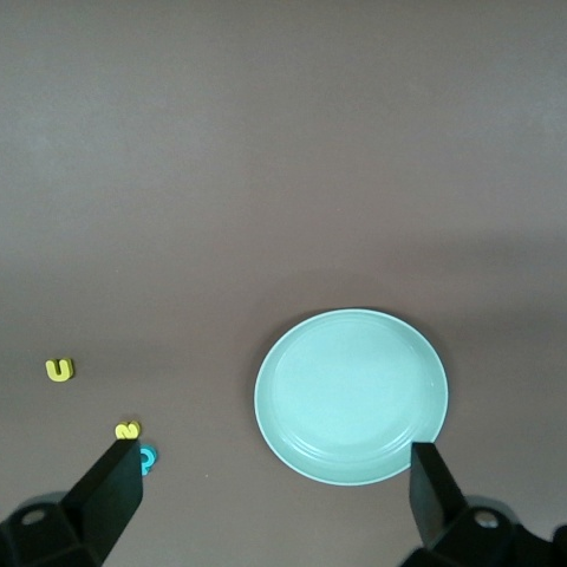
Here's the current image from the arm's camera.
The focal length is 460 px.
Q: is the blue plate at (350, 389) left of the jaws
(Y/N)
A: N.
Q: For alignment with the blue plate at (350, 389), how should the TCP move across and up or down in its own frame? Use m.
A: right: 0.057, down: 0.088
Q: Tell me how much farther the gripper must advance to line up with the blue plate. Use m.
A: 0.315
